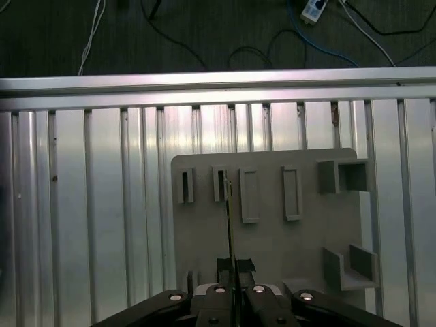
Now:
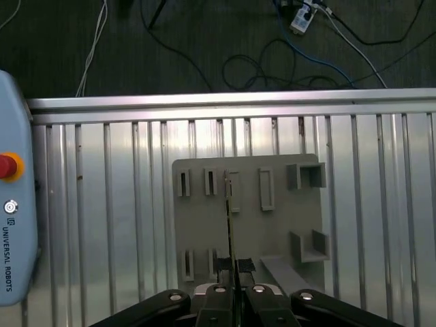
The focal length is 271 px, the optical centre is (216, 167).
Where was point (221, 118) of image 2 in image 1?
[234, 104]
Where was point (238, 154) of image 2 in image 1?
[255, 148]
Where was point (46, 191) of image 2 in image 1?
[11, 195]
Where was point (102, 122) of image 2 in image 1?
[82, 109]
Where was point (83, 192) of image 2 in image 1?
[58, 197]
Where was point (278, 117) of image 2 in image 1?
[306, 102]
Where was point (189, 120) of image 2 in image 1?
[193, 105]
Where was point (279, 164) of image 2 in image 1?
[308, 161]
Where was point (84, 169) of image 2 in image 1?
[60, 168]
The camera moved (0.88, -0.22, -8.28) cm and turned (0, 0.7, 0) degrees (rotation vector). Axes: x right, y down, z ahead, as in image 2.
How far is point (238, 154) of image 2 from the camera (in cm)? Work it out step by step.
Same point in image 1: (255, 148)
Lens distortion: small
With the camera's turn undone = (255, 148) rotated by (0, -0.7, 0) degrees = (252, 148)
Shift in x = 252 - 238 = 14 px
Pixels from centre = 252 - 216 = 36 px
Depth = (focal length * move right - pixels from centre * move ahead) / shift = (271 * 0.88 - 36 * (-8.28)) / 14 = (238.48 - (-298.08)) / 14 = 536.56 / 14 = 38.3 cm
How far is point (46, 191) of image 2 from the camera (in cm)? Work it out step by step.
Same point in image 1: (11, 195)
Lens distortion: small
With the camera's turn undone = (11, 195) rotated by (0, -0.7, 0) degrees = (6, 195)
Shift in x = 6 - 46 = -40 px
Pixels from centre = 6 - 216 = -210 px
Depth = (focal length * move right - pixels from centre * move ahead) / shift = (271 * 0.88 - (-210) * (-8.28)) / (-40) = (238.48 - 1738.8) / (-40) = -1500.32 / (-40) = 37.5 cm
